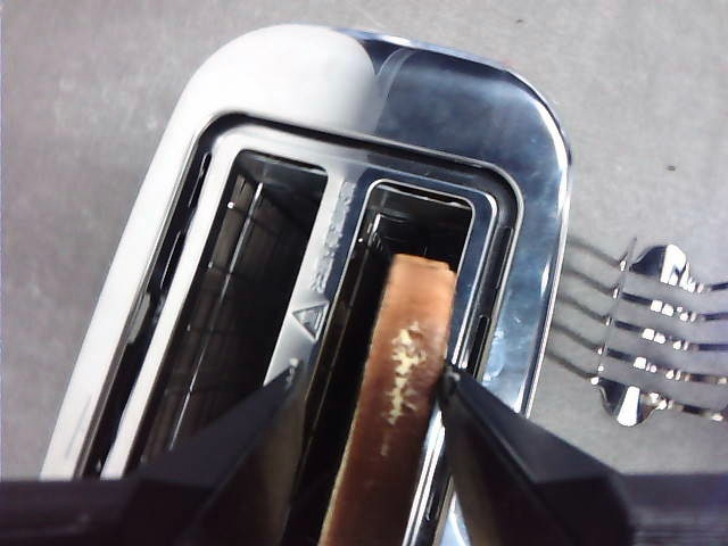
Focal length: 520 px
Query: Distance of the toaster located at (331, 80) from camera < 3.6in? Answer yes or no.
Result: no
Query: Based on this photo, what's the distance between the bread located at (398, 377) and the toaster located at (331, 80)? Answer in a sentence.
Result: My estimate is 4.8in.
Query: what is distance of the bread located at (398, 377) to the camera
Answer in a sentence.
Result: It's roughly 4.8in from the lens.
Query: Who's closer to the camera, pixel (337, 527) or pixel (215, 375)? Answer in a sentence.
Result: That would be pixel (337, 527).
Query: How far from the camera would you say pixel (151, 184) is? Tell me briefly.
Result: Approximately 7.7in.
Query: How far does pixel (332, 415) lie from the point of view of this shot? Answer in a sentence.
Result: It's about 7.5in away.
